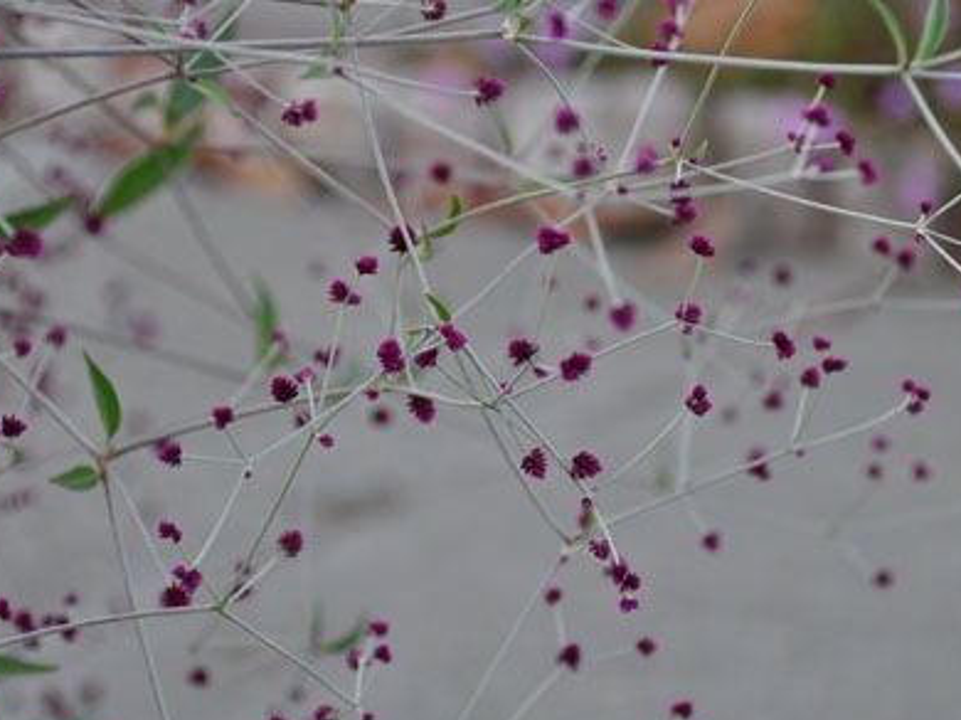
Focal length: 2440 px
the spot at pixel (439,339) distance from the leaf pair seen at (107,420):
6.7 in
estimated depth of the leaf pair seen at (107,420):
37.9 in
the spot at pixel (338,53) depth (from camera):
34.9 in
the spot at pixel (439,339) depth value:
33.9 in
